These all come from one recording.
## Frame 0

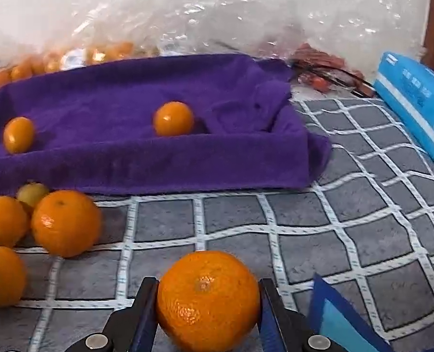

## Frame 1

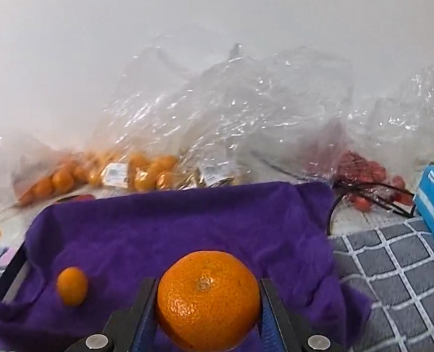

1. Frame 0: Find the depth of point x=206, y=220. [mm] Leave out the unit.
176
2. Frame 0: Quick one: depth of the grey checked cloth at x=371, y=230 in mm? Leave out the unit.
160
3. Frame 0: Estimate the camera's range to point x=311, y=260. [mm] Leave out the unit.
150
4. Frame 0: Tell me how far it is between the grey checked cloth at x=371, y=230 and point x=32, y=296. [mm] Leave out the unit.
200
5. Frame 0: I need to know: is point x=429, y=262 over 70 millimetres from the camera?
Yes.
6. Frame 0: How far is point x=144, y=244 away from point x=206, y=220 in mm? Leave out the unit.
40
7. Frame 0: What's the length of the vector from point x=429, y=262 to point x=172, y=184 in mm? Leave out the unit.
166
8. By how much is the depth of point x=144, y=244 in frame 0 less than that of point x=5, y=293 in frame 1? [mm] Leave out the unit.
79
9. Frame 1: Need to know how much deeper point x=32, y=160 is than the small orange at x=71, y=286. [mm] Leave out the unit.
177
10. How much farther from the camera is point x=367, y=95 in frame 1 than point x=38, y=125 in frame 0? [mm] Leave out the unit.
175
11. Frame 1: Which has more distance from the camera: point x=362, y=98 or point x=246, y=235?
point x=362, y=98
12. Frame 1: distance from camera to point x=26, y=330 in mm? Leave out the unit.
183
